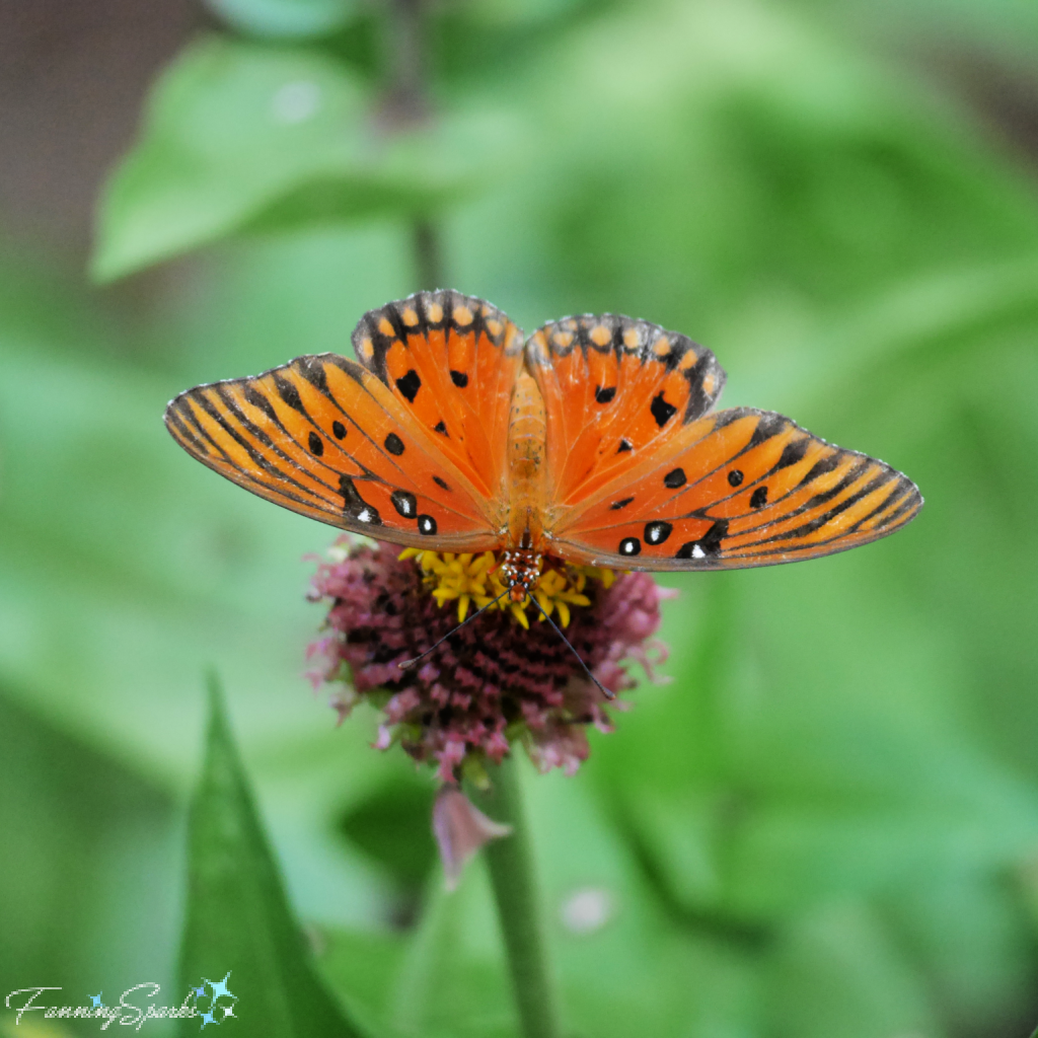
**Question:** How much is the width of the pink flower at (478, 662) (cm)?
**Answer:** 3.3 cm

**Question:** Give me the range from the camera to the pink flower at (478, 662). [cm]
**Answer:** 16.0 cm

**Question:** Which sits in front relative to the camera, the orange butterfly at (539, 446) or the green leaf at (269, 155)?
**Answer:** the orange butterfly

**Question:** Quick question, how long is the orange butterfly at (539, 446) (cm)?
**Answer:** 7.4 cm

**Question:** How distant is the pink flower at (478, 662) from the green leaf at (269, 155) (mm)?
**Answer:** 94 mm

